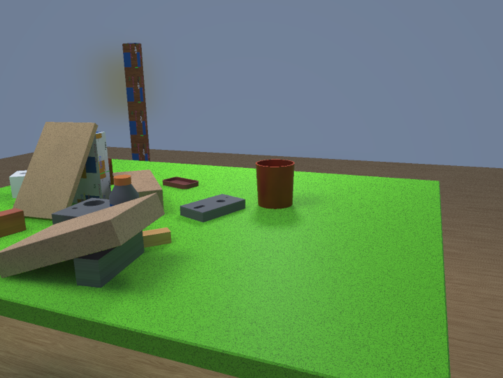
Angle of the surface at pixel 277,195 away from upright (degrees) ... 2
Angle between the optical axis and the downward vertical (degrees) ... 75
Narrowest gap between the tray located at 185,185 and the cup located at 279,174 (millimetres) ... 223
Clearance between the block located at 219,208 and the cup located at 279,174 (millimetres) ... 34
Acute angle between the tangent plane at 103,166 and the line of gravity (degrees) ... 0
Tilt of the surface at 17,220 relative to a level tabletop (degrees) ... 90
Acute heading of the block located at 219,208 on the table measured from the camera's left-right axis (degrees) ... 48
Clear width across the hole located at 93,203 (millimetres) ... 40
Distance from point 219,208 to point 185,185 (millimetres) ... 256
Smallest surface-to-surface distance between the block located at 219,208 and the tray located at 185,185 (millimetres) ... 162
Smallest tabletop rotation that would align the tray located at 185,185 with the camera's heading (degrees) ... 51
